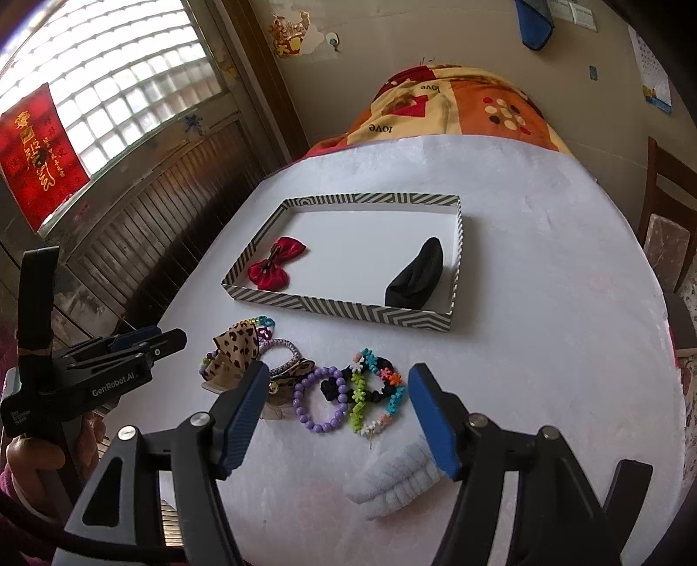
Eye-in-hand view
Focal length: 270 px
At what distance from the camera does the point at (307, 289) appear in millimetres? A rough figure will do.
Answer: I'd estimate 375mm.
Can you tell how far the point at (534, 274) is from the camera in millimetres? A rough figure will do.
Answer: Somewhere near 282mm.
Where in the image can you see the tabletop?
Answer: (545, 348)
